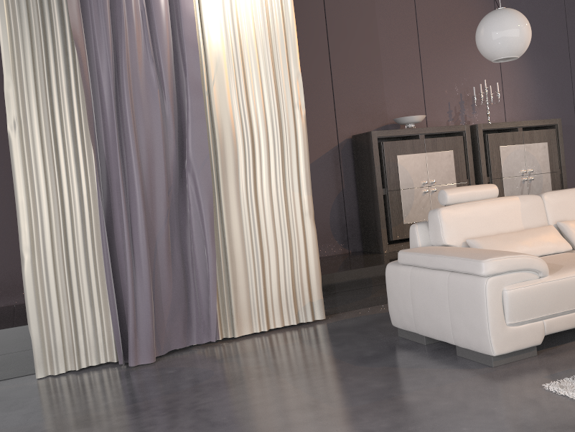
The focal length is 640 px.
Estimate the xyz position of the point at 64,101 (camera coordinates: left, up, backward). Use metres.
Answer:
(1.33, 0.68, -3.84)

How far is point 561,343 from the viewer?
3.33m

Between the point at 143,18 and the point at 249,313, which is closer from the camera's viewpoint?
the point at 143,18

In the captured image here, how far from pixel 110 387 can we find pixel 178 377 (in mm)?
356

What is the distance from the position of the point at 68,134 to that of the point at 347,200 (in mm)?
2776

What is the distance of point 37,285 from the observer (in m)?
3.81

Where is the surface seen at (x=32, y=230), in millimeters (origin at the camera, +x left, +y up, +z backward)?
(1495, -83, -3797)

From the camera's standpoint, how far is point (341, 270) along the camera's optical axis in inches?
188

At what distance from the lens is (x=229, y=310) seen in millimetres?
4242

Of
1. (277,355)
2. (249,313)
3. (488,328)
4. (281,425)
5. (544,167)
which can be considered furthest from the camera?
(544,167)

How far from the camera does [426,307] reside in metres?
3.47

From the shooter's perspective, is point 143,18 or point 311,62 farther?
point 311,62

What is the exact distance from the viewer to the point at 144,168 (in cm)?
385

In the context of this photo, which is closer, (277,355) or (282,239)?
(277,355)

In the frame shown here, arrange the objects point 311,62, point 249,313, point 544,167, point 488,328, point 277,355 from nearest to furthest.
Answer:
point 488,328
point 277,355
point 249,313
point 311,62
point 544,167

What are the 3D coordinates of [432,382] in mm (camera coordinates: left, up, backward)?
(-674, -769, -2955)

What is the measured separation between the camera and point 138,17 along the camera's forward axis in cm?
385

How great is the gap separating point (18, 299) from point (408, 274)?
2.96 metres

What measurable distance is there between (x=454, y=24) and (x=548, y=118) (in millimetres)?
1522

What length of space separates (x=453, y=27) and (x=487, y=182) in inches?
64.1

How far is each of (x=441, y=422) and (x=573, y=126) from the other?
5471 millimetres

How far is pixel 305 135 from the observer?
175 inches

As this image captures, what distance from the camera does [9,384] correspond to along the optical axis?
3.76 m
